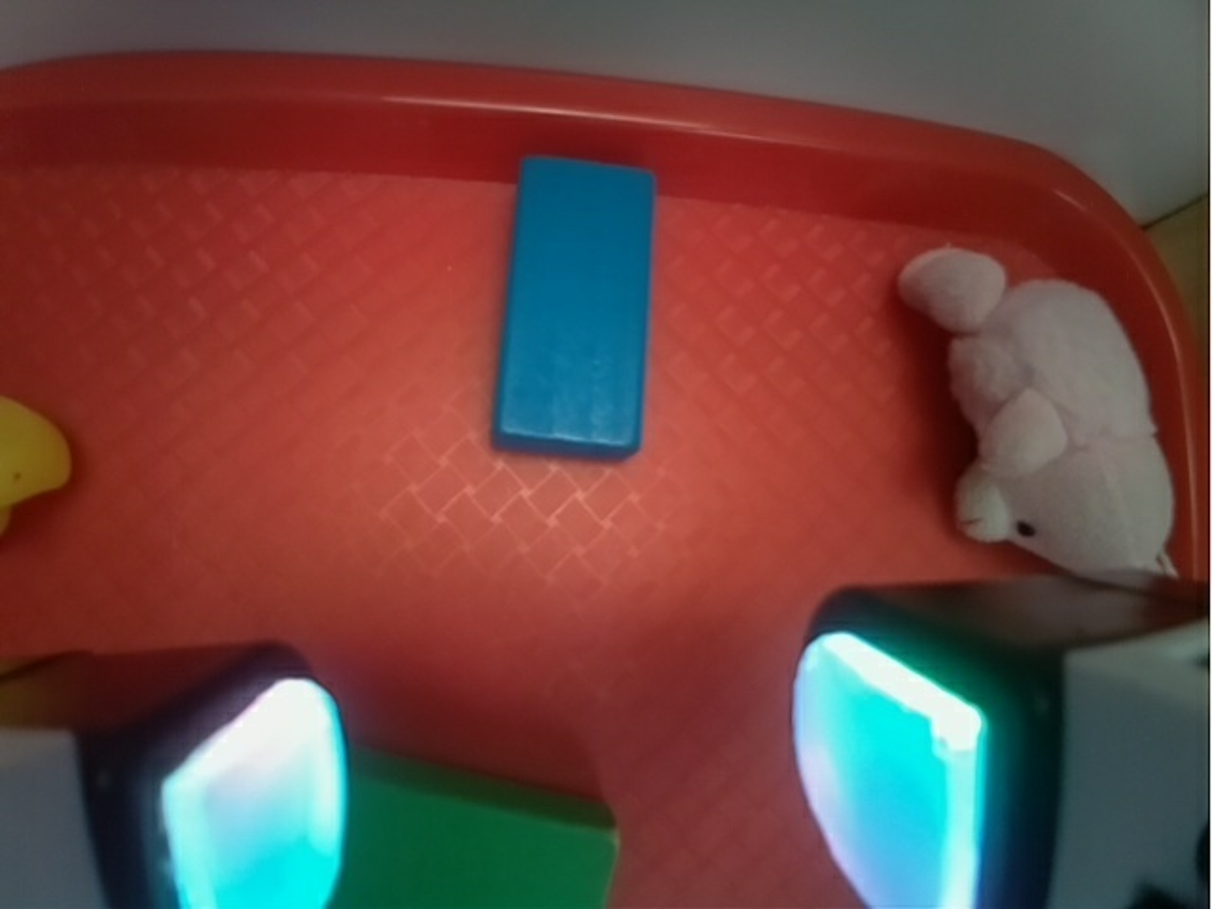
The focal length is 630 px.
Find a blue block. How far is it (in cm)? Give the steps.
Location: (578, 303)
Edges: (565, 456), (593, 164)
Size in the image = sqrt((593 - 565)**2 + (456 - 164)**2) = 293 px
Real size ~ 6.4 cm
Depth = focal length * real size / size in the image = 630 * 6.4 / 293 = 13.8 cm
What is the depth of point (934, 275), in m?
0.13
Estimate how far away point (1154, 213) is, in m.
0.15
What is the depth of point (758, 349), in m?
0.14
